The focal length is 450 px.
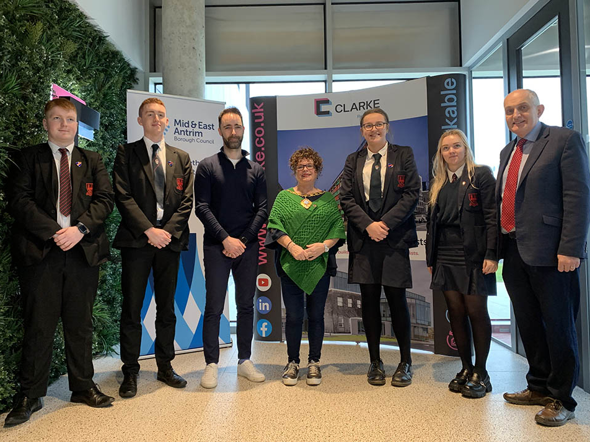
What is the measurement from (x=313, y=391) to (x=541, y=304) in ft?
4.61

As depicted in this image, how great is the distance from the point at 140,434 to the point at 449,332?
7.98 ft

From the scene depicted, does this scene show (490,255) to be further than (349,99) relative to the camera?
No

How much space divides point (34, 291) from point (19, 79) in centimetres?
118

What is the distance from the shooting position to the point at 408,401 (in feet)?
8.62

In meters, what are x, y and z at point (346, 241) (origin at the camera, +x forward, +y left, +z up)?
(3.26, -0.37, -0.15)

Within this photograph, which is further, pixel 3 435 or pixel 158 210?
pixel 158 210

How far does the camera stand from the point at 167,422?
7.73 feet

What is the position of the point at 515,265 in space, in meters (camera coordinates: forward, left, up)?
(2.54, -1.24, -0.25)

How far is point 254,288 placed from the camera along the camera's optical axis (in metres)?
3.07

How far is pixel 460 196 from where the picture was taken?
2713 millimetres

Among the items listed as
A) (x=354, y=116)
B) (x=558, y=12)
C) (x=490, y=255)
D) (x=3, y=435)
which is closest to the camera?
(x=3, y=435)

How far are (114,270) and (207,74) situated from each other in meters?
2.29

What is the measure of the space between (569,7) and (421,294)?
230 cm

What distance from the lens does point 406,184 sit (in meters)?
2.91

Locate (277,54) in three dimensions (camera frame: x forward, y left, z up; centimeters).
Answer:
(493, 19, 183)

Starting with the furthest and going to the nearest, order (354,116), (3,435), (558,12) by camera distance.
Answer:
(354,116)
(558,12)
(3,435)

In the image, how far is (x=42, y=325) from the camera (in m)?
2.43

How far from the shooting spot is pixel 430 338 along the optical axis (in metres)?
3.70

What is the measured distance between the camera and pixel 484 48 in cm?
426

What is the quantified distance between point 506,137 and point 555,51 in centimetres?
83

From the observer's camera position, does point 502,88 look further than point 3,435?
Yes

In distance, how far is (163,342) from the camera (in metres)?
2.95
